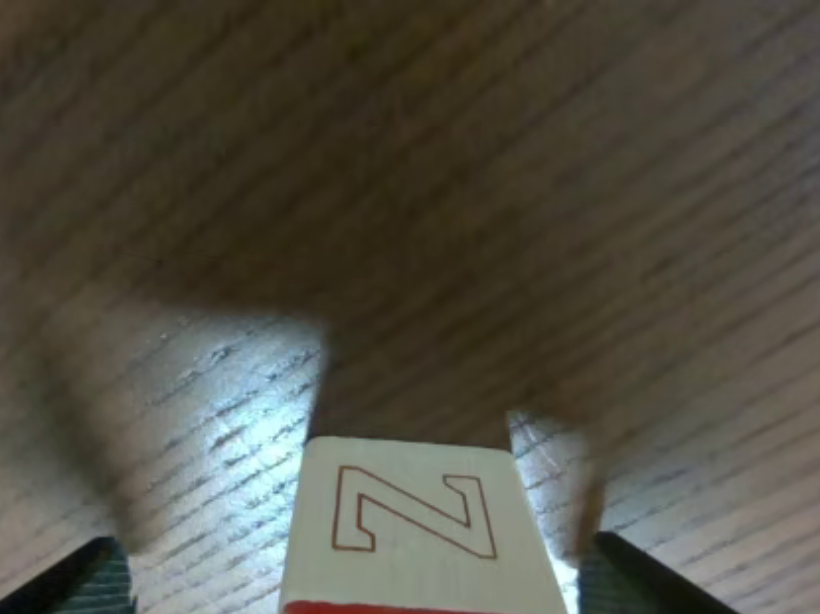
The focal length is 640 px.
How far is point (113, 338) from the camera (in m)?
0.088
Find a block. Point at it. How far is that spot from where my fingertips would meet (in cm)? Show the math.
Where the fingertips would meet: pixel (344, 587), depth ≈ 9.5 cm
Block: pixel (423, 613), depth ≈ 6.5 cm
Ahead = object depth − fingertip depth = 6.5 − 9.5 = -3.0 cm
Right of the fingertips ≈ 0.8 cm
Down from the fingertips ≈ -0.8 cm
Straight-line distance = √(ahead² + right² + down²) = √((-3.0)² + 0.8² + (-0.8)²) = 3.2 cm
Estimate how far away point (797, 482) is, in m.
0.093
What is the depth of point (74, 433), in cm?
9.5
